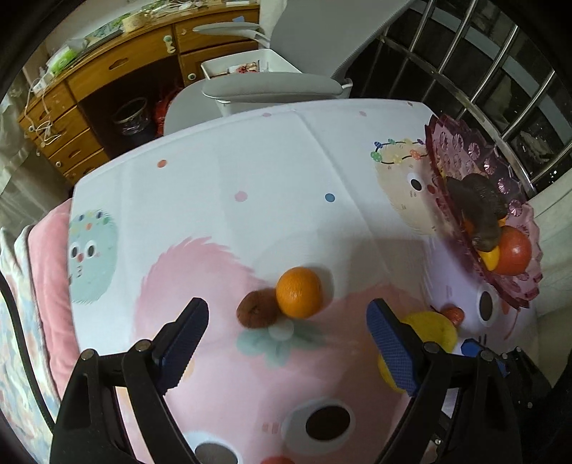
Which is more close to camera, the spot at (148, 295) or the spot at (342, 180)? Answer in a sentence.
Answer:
In the depth comparison of the spot at (148, 295) and the spot at (342, 180), the closer one is the spot at (148, 295).
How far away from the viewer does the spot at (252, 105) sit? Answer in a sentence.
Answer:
The camera is separated from the spot at (252, 105) by 29.0 cm.
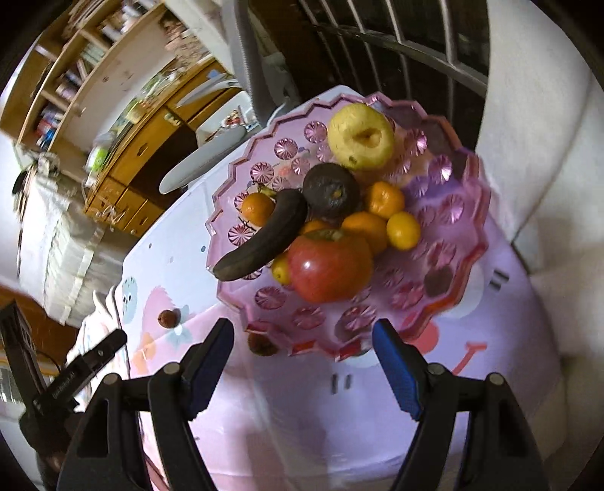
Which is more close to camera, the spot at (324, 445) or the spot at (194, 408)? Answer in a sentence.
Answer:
In the depth comparison of the spot at (324, 445) and the spot at (194, 408), the closer one is the spot at (194, 408).
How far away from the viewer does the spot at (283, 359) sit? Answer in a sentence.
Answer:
The camera is separated from the spot at (283, 359) by 23.7 cm.
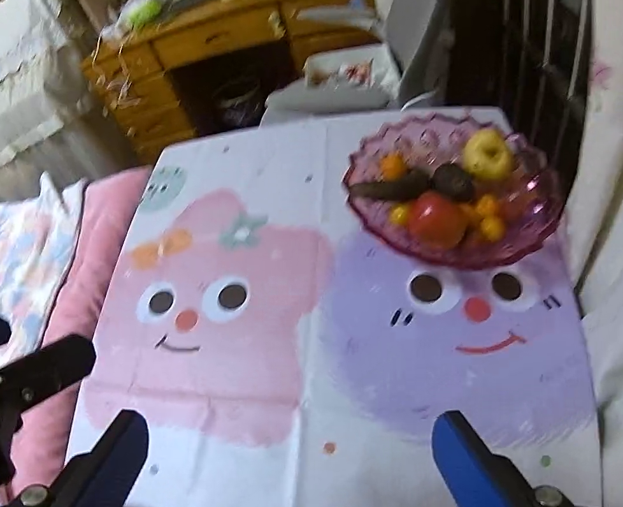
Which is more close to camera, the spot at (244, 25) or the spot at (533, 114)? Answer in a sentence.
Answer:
In the depth comparison of the spot at (244, 25) and the spot at (533, 114), the closer one is the spot at (533, 114).
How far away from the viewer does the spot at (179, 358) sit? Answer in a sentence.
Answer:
The camera is separated from the spot at (179, 358) by 46.5 cm.
